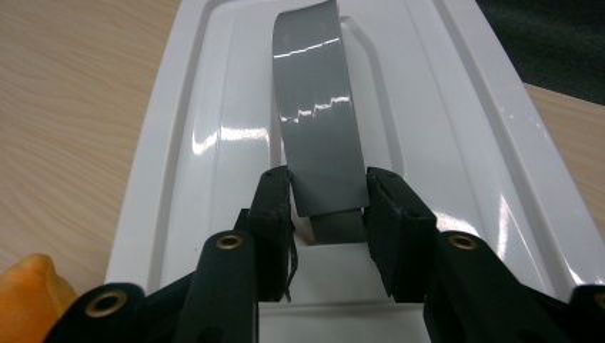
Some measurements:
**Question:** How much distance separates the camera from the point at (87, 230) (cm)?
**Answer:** 25.8 cm

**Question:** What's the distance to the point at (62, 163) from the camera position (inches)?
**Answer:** 11.6 in

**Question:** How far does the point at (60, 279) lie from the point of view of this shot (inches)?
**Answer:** 7.5 in

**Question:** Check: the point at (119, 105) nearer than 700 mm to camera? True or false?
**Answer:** true

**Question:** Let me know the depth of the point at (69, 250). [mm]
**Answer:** 250 mm

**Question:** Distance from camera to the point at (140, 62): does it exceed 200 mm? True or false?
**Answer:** true

